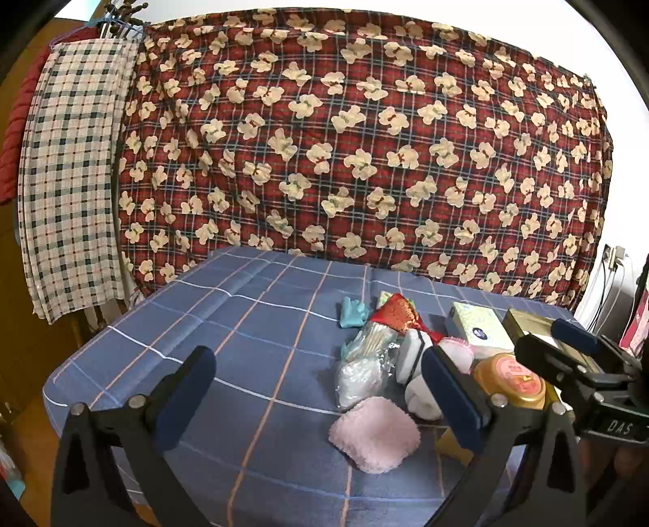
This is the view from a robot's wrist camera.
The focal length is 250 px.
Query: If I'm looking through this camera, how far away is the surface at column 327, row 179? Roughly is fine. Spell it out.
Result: Twenty-one inches.
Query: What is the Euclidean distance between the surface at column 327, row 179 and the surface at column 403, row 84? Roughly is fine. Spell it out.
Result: Thirteen inches.
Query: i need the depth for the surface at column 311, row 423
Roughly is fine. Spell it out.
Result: Eight inches.
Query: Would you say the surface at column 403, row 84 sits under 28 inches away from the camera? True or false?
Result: True.
